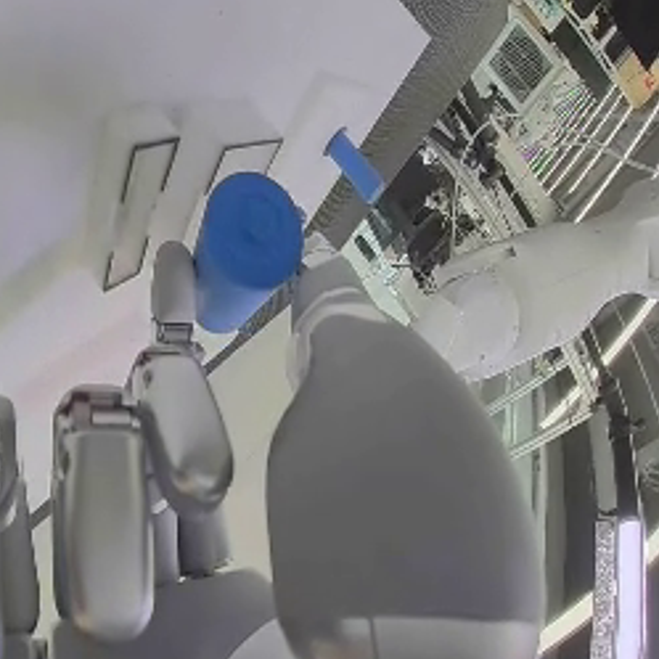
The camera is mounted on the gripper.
The spot at pixel x=353, y=56 appears at a camera distance of 7.4 inches.
Of the spot at pixel x=183, y=181 and the spot at pixel x=141, y=56, the lower depth value goes to the spot at pixel x=141, y=56.
Between the spot at pixel x=78, y=276 and the spot at pixel x=369, y=9, the greater distance from the camera belongs to the spot at pixel x=369, y=9.
The distance separating the spot at pixel x=353, y=56 and the spot at pixel x=27, y=144 is roughly 6.9 inches.
The distance from the spot at pixel x=424, y=6 to the spot at pixel x=183, y=181 is 8.6 inches.
The picture puts the spot at pixel x=27, y=144 at a depth of 2.5 inches.
